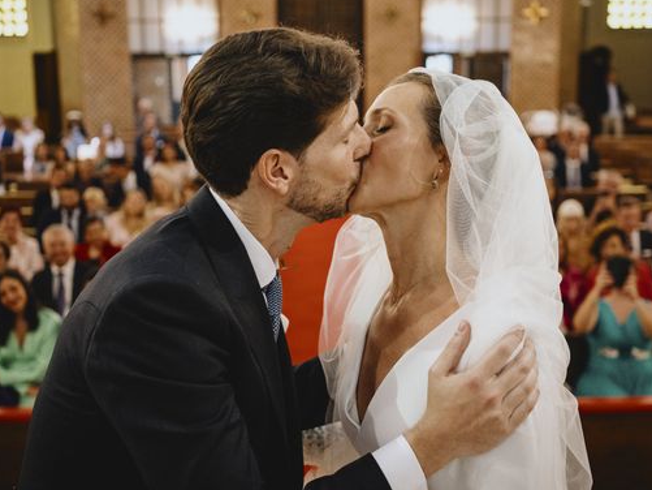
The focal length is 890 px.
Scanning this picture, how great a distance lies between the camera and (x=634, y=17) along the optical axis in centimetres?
2399

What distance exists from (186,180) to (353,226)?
704 cm

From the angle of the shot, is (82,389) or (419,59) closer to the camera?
(82,389)

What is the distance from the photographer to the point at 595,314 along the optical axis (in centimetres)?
530

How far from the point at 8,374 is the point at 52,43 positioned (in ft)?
60.4

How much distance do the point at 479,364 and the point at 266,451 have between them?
459 mm

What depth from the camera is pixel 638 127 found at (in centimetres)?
2257

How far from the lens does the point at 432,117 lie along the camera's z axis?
2.17 m

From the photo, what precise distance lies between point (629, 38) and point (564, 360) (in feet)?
78.9

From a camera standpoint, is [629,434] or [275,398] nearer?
[275,398]

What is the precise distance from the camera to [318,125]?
1.76m

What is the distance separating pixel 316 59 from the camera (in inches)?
67.0

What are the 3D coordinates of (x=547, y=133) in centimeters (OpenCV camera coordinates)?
(405, -204, 1624)

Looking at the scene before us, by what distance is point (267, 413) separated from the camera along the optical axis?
5.67 feet

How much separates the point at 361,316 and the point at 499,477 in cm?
75

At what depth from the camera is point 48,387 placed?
172 centimetres

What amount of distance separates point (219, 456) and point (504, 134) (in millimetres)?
1109

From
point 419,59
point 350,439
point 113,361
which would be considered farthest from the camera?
point 419,59

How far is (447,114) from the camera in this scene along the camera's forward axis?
212cm

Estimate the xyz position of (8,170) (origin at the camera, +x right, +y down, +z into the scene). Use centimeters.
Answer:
(-551, -130, 1560)

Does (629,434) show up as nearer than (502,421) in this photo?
No

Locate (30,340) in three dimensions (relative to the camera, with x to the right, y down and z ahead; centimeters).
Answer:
(-181, 59, 552)

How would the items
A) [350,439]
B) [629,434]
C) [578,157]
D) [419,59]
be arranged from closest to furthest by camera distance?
[350,439], [629,434], [578,157], [419,59]
